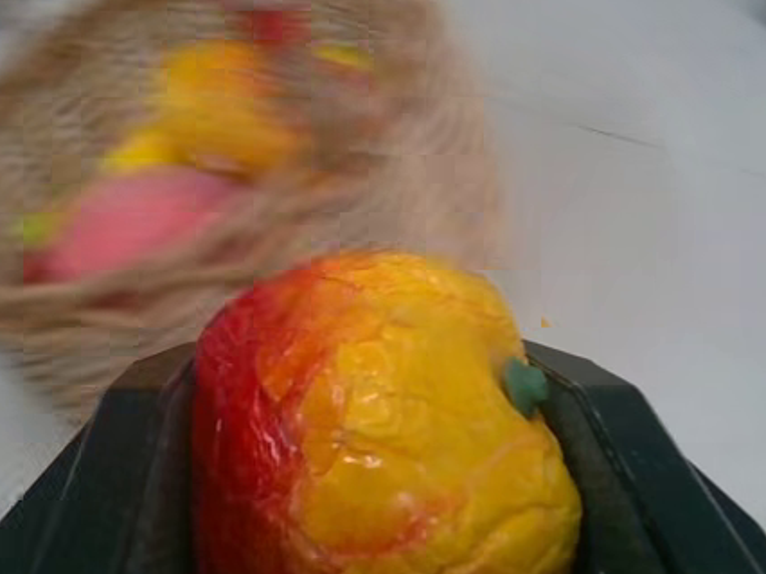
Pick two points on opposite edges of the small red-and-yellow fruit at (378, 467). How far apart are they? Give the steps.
Actual size: about 3.9 cm
Endpoints: (193, 462), (568, 474)
Size in the image = sqrt((568 - 193)^2 + (474 - 462)^2) = 375 px
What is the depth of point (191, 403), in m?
0.08
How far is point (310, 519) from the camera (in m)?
0.07
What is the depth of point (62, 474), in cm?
6.7
